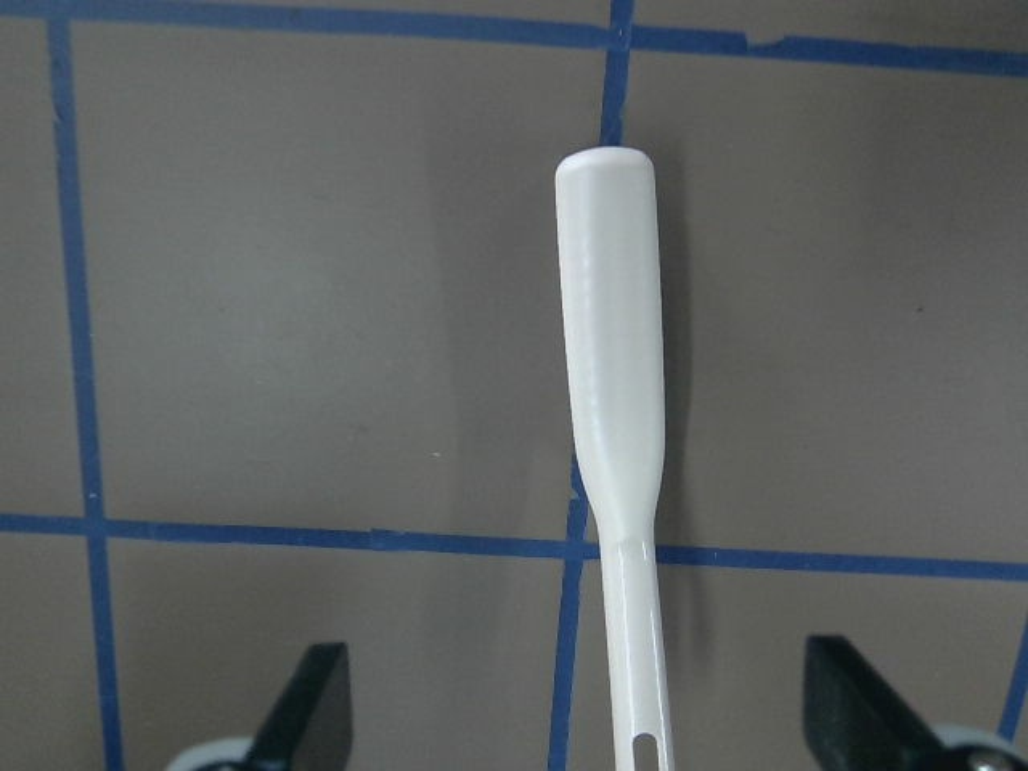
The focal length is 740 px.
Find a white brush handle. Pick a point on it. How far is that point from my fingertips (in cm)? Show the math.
Where the fingertips would meet: pixel (573, 659), depth ≈ 16.0 cm
White brush handle: pixel (604, 183), depth ≈ 28.0 cm
Ahead = object depth − fingertip depth = 28.0 − 16.0 = 12.0 cm
Right of the fingertips ≈ 2.0 cm
Down from the fingertips ≈ -13.4 cm
Distance = √(ahead² + right² + down²) = √(12.0² + 2.0² + (-13.4)²) = 18.1 cm
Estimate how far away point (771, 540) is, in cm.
37.4
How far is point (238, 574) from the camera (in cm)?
37.6
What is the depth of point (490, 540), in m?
0.37
